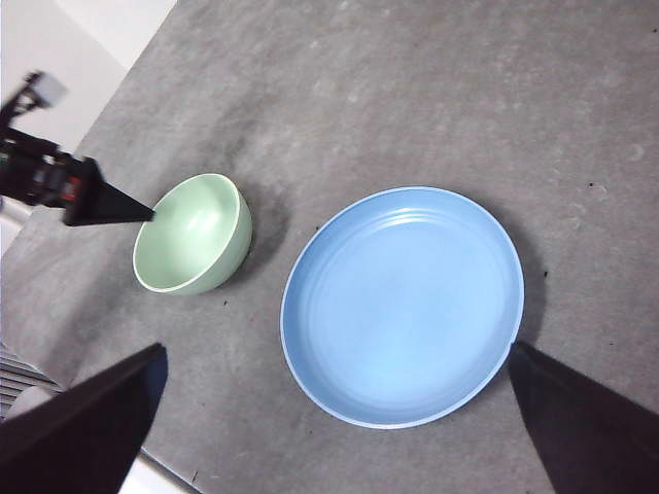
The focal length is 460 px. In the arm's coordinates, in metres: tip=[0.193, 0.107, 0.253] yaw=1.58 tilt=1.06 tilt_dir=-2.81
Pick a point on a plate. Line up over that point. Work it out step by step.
Plate: pixel (404, 305)
Spot straight below the gripper: (517, 480)
Error right in the image ≈ -0.060 m
Error up in the image ≈ 0.129 m
Image right, in the arm's axes = (cos(yaw), sin(yaw)) = (cos(1.58), sin(1.58)) = (-0.009, 1.000)
Image up, in the arm's axes = (-sin(yaw), cos(yaw)) = (-1.000, -0.009)
Move = error right × image right + error up × image up = -0.060 × (-0.009, 1.000) + 0.129 × (-1.000, -0.009) = (-0.128, -0.061) m
Goal = tip + move = (0.193, 0.107) + (-0.128, -0.061) = (0.065, 0.046) m
Length of the move = √((-0.128)² + (-0.061)²) = 0.142 m
Lined up already (within 0.02 m)? 0.142 ≥ 0.02, so no
